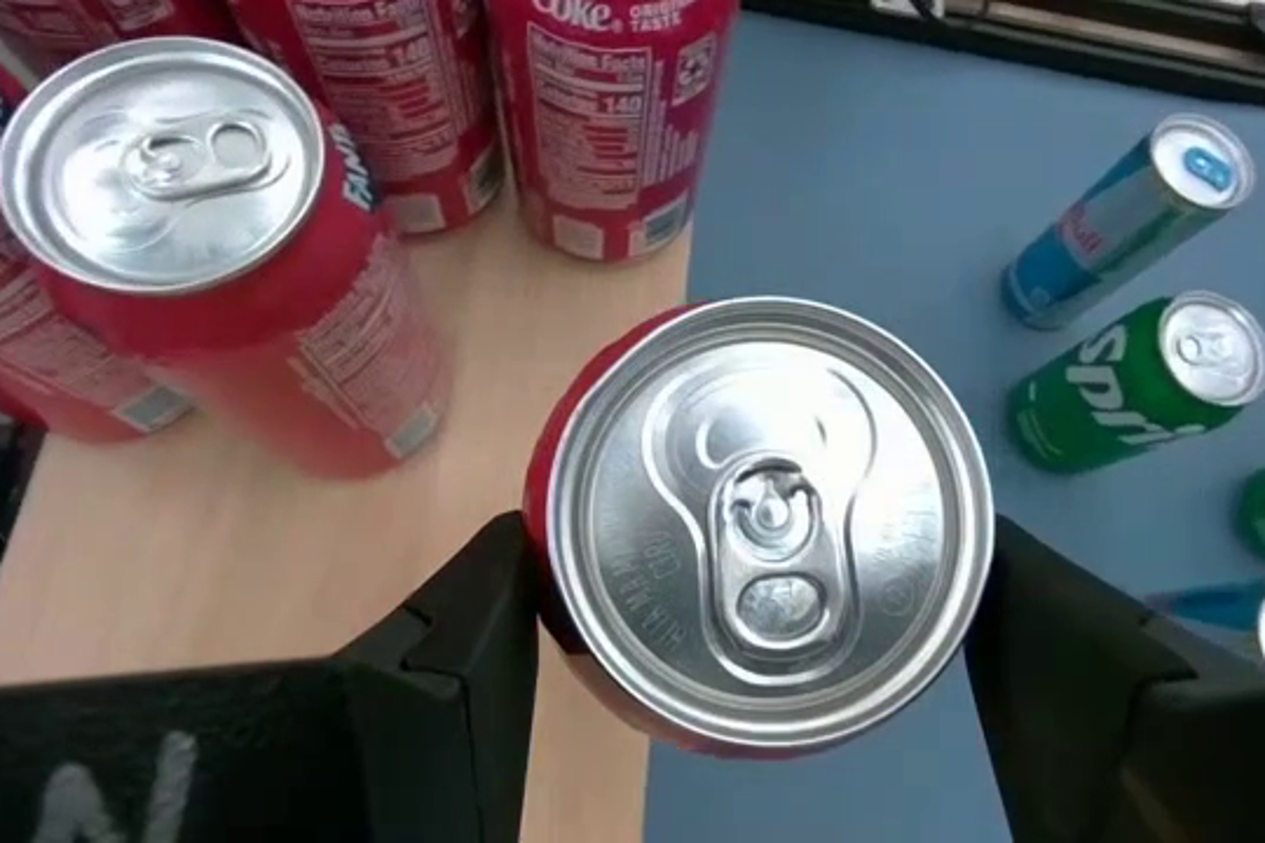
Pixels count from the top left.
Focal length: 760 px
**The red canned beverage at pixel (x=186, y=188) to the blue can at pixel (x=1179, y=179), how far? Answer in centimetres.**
38.9 centimetres

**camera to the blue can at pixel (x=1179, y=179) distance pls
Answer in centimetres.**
34.7 centimetres

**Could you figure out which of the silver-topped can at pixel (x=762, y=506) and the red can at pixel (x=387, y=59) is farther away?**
The red can

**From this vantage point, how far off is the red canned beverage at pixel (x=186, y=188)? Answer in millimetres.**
134 millimetres

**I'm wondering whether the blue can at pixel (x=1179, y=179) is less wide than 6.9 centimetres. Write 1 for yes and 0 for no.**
1

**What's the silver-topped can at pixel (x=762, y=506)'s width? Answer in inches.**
2.1 inches

